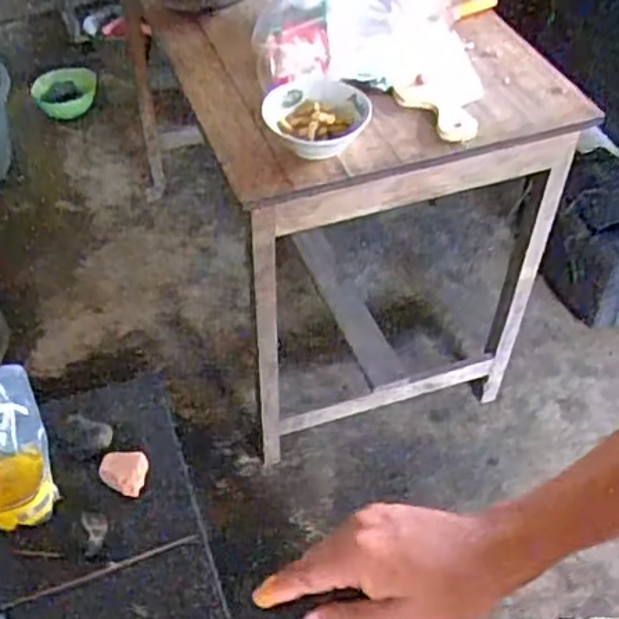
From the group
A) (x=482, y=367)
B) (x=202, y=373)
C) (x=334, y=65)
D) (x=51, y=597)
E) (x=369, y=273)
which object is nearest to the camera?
(x=51, y=597)

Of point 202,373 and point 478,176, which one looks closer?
point 478,176

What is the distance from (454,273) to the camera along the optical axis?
2372 millimetres

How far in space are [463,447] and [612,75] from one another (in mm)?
841

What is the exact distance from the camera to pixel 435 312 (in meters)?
2.12

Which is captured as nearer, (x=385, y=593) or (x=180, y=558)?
(x=385, y=593)

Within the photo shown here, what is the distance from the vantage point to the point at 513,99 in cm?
134.8

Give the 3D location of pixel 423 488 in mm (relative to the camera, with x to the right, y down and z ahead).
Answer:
(253, 401, 1768)

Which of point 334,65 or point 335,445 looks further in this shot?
point 335,445

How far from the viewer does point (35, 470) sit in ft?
3.41

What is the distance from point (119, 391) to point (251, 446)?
1.154ft

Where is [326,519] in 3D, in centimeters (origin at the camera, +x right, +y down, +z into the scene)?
(3.5, 44.8, 166.4)

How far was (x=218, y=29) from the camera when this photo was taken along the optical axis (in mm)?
1504

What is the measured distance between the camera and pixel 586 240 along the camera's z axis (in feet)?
6.31

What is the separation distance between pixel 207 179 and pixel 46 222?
561mm

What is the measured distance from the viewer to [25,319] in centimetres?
204.0

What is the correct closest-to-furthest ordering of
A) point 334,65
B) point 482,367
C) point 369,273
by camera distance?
point 334,65 → point 482,367 → point 369,273

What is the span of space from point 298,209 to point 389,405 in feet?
2.37

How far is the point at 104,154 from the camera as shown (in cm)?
268.3

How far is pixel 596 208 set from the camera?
1880 millimetres

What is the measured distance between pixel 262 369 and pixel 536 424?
71.3 centimetres

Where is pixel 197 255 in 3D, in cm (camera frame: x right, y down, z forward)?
(-32.8, -15.6, 230.0)

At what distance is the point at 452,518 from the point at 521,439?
4.616 feet
